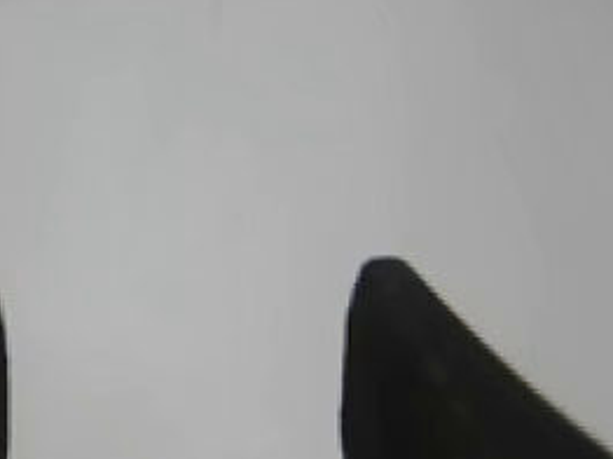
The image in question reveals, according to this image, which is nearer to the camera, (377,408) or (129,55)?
(377,408)

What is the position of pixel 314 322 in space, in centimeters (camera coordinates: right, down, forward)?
(0.2, 2.9, 37.3)

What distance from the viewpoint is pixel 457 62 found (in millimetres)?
430

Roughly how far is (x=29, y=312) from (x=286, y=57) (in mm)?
136

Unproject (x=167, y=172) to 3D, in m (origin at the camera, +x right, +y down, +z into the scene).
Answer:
(-0.048, -0.020, 0.399)

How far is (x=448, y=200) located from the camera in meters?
0.40

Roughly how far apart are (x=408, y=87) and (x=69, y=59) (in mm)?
127

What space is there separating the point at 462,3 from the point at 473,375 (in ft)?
1.20

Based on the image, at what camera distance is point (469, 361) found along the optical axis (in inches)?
3.89

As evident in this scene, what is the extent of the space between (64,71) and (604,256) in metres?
0.20

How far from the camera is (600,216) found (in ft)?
1.31

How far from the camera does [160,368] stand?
1.187 feet

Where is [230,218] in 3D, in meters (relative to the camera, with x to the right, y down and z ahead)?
(-0.026, -0.003, 0.390)

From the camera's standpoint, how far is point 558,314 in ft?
1.25

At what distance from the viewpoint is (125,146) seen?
15.85 inches

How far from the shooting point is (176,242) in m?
0.38

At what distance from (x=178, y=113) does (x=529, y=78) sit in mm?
129

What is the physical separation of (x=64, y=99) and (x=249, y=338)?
0.12m

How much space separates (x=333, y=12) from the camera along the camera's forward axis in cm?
43.9

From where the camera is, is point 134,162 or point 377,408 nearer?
point 377,408
